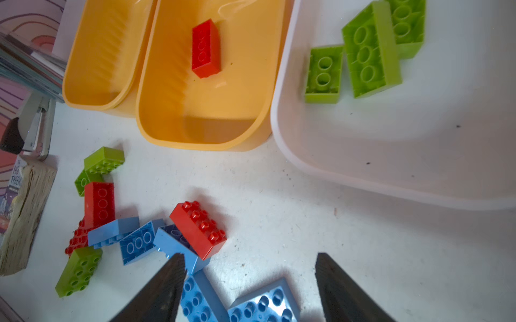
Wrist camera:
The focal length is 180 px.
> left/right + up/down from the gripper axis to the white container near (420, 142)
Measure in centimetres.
Right by 15.3 centimetres, up by 2.9 centimetres
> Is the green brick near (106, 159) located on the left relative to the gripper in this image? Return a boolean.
True
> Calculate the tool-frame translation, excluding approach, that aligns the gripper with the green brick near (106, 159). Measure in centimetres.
Left by 21.5 centimetres, down by 3.7 centimetres
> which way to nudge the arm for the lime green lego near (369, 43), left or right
Right
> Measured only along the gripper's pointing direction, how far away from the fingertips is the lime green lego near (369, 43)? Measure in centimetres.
11.9 centimetres
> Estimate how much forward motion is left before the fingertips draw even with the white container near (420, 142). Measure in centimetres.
8.5 centimetres
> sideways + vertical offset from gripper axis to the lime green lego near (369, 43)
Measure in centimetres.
Right by 10.8 centimetres, up by 10.2 centimetres
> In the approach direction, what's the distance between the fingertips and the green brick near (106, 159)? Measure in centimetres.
19.0 centimetres
